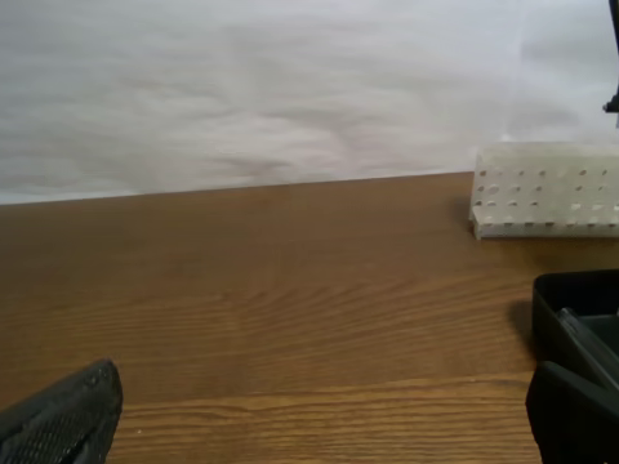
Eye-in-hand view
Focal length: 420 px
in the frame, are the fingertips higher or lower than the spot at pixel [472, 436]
In the frame, the fingertips appear higher than the spot at pixel [472, 436].
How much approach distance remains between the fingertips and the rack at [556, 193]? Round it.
Along where the gripper points, the separation between its tips and the rack is 37 cm.
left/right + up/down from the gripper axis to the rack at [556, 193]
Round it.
In the tool frame, pointing the fingers straight at the rack at [556, 193] calls for a shift of 23 cm to the right and 9 cm down.
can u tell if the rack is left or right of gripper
Horizontally, the rack is offset from the gripper to the right.
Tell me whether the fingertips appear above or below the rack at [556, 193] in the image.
In the image, the fingertips are below the rack at [556, 193].
